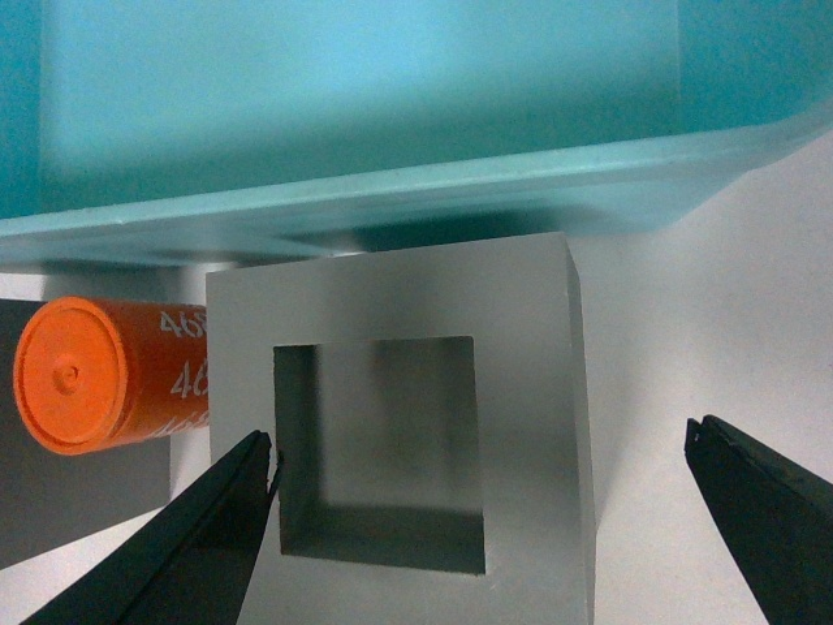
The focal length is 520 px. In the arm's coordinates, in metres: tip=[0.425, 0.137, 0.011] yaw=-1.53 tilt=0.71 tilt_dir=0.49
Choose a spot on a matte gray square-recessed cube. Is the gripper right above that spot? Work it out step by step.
Matte gray square-recessed cube: at (411, 378)
Going straight down, the gripper lands at: (475, 427)
Offset right in the picture ≈ -0.020 m
Offset up in the picture ≈ 0.011 m
Picture right, in the arm's axes = (cos(yaw), sin(yaw)) = (cos(-1.53), sin(-1.53)) = (0.041, -0.999)
Picture up, in the arm's axes = (-sin(yaw), cos(yaw)) = (0.999, 0.041)
Move = offset right × picture right + offset up × picture up = -0.020 × (0.041, -0.999) + 0.011 × (0.999, 0.041) = (0.010, 0.020) m
Target = tip + move = (0.425, 0.137) + (0.010, 0.020) = (0.435, 0.157) m
Distance to move = √(0.010² + 0.020²) = 0.022 m
Lined up (within 0.02 m)? 0.022 ≥ 0.02, so no
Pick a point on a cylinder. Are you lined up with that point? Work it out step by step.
Cylinder: at (111, 371)
Going straight down, the gripper lands at: (475, 427)
Offset right in the picture ≈ -0.108 m
Offset up in the picture ≈ 0.010 m
Picture right, in the arm's axes = (cos(yaw), sin(yaw)) = (cos(-1.53), sin(-1.53)) = (0.041, -0.999)
Picture up, in the arm's axes = (-sin(yaw), cos(yaw)) = (0.999, 0.041)
Move = offset right × picture right + offset up × picture up = -0.108 × (0.041, -0.999) + 0.010 × (0.999, 0.041) = (0.006, 0.108) m
Target = tip + move = (0.425, 0.137) + (0.006, 0.108) = (0.431, 0.245) m
Distance to move = √(0.006² + 0.108²) = 0.108 m
Lined up (within 0.02 m)? 0.108 ≥ 0.02, so no
